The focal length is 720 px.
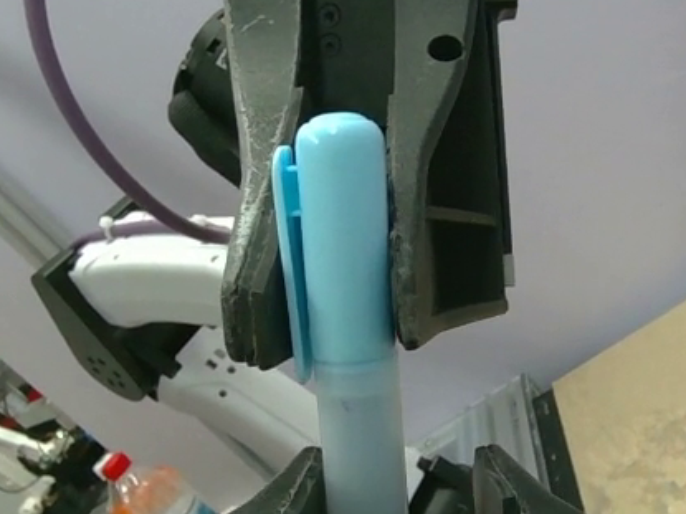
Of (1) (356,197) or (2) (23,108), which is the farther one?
(2) (23,108)

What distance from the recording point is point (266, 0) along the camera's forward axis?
183 millimetres

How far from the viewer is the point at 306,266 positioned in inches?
4.59

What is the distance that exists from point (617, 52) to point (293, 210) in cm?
60.7

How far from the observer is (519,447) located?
10.4 centimetres

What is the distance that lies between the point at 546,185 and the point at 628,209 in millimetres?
88

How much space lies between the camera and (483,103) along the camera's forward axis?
0.180 meters

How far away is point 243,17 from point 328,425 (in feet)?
0.360

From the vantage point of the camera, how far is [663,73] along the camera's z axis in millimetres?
643

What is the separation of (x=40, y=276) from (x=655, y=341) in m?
0.555

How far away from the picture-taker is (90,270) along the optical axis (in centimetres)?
45.6

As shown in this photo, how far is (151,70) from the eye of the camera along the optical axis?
2.311 ft

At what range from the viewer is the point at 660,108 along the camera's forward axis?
65.6 centimetres

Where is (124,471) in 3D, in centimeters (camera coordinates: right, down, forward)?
(-23.9, 23.8, 80.7)

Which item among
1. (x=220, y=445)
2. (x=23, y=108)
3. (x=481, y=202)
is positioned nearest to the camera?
(x=481, y=202)

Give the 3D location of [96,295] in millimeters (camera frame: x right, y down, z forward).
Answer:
(-153, 24, 466)

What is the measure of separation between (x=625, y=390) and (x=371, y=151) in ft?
2.067

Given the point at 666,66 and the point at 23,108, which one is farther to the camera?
the point at 23,108

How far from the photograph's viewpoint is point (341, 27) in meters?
0.195

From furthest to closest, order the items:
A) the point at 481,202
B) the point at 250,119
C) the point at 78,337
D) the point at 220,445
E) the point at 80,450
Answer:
the point at 80,450, the point at 220,445, the point at 78,337, the point at 481,202, the point at 250,119

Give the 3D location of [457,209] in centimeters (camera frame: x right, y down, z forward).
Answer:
(2.9, -1.2, 18.1)

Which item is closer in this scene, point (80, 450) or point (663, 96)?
point (663, 96)

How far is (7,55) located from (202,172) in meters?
0.207
